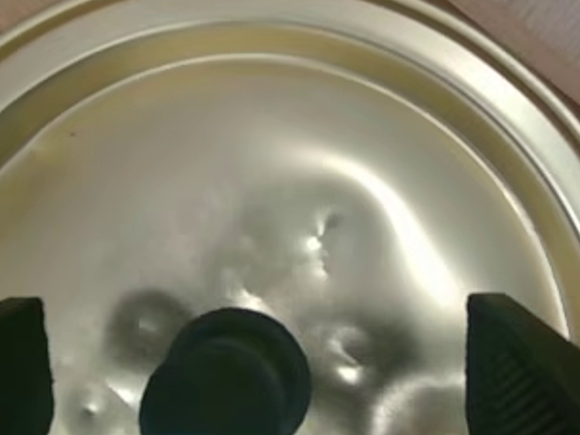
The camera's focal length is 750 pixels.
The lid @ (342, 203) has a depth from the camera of 15 cm.
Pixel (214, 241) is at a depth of 15 cm.
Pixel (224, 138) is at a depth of 15 cm.
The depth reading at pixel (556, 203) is 15 cm.
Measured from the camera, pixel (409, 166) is 15 cm away.
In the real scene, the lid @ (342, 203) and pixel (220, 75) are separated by 4 cm, point to point.
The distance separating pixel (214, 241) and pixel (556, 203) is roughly 7 cm.
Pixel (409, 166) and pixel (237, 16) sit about 5 cm from each other.
